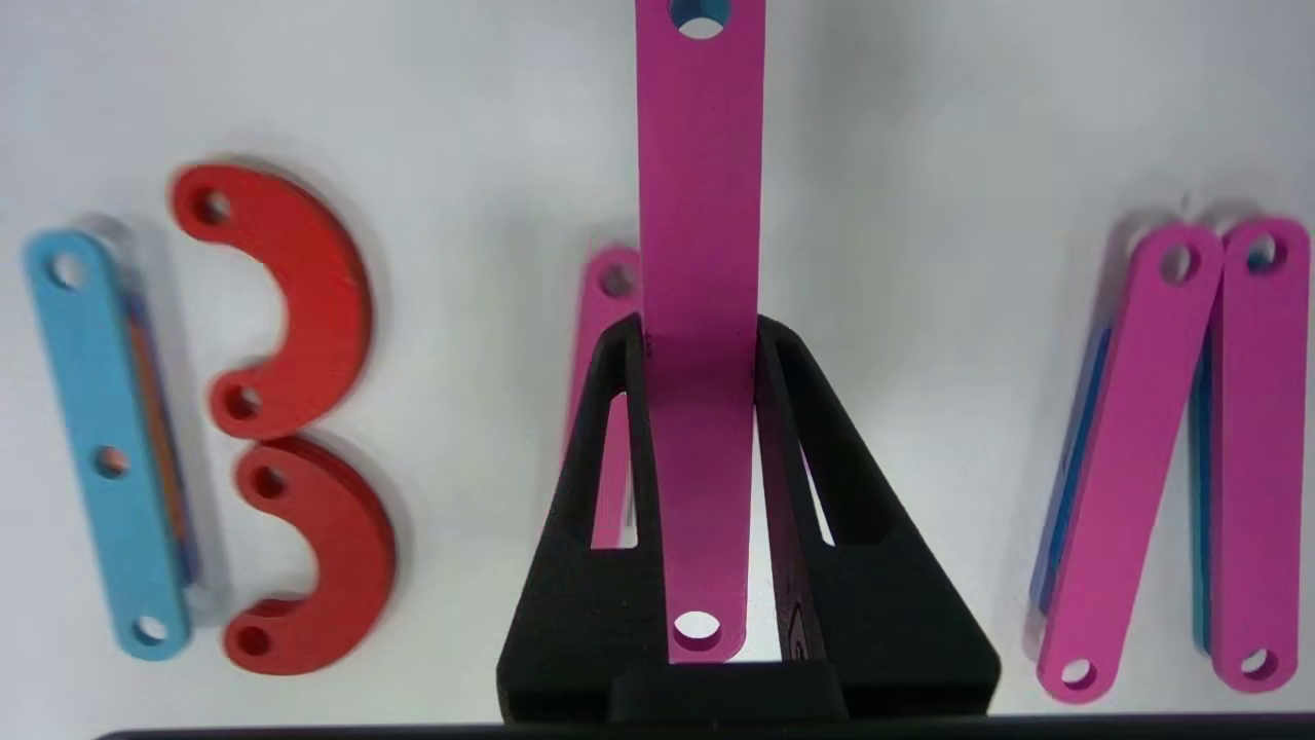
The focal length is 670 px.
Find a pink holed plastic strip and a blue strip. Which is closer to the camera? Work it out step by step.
Pink holed plastic strip: pixel (701, 75), depth ≈ 10.4 cm
Blue strip: pixel (79, 311), depth ≈ 16.5 cm
Compare the depths: 10.4 < 16.5
Closer: pink holed plastic strip
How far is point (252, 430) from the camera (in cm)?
17.5
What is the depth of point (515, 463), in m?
0.18
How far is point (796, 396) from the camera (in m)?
0.11
